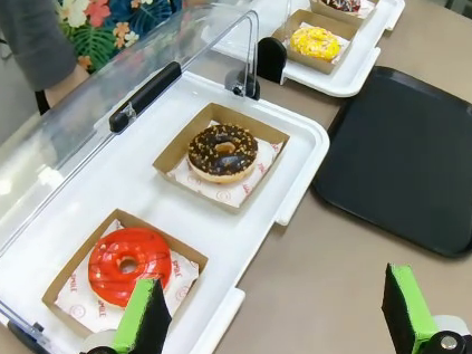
toward the yellow donut at column 310, row 41, the camera-relative depth direction for the red-glazed donut at column 142, row 248: farther
If the yellow donut at column 310, row 41 were picked up and set down at the black tray at column 406, row 162, it would have traveled across the image to the right.
The yellow donut at column 310, row 41 is the target; the vertical direction the red-glazed donut at column 142, row 248 needs to travel in the image is up.
If the robot picked up the crumb-topped donut at column 223, row 151, it would carry it to the yellow donut at column 310, row 41 by moving it to the right in the frame.
For the crumb-topped donut at column 223, row 151 to get to the red-glazed donut at column 142, row 248, it must be dragged across the image to the left.
Looking at the image, the red-glazed donut at column 142, row 248 is positioned relative to the crumb-topped donut at column 223, row 151 in this vertical direction: down.
